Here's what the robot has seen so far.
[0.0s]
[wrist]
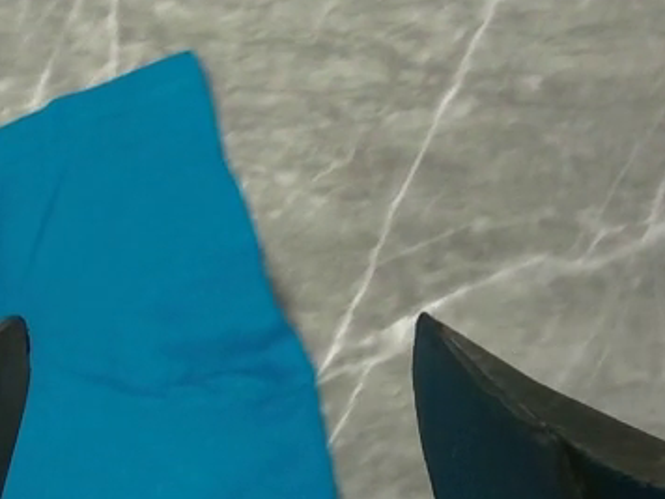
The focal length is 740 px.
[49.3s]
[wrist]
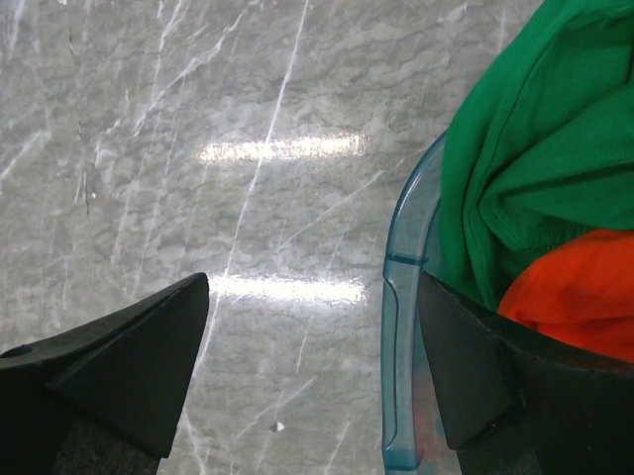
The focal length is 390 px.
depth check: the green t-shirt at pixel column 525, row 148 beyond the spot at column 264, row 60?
No

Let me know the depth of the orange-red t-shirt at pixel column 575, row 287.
I'd estimate 16.1 cm.

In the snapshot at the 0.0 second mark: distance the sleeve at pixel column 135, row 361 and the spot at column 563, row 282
Close to 21.7 cm.

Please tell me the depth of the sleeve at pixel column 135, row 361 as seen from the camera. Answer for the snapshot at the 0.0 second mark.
The depth is 36.2 cm.

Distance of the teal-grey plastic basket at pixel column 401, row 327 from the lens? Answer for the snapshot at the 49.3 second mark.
Roughly 17.4 cm from the viewpoint.

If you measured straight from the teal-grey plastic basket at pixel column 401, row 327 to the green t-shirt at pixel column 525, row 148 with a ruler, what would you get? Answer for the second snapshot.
approx 8.9 cm

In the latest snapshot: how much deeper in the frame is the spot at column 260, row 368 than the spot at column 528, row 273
Estimated 12.5 cm.

